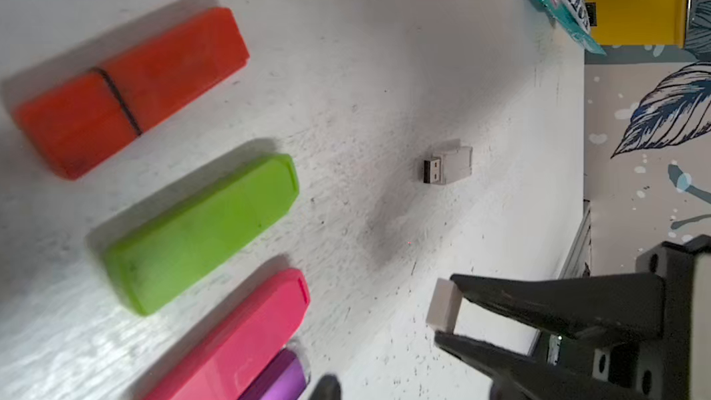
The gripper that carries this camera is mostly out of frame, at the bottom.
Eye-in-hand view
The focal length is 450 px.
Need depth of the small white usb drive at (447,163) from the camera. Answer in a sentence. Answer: The z-distance from the camera to the small white usb drive at (447,163) is 25.1 centimetres.
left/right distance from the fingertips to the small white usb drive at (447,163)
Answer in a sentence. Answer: Lining my fingers up with the small white usb drive at (447,163) takes a sideways move of 1.9 centimetres right.
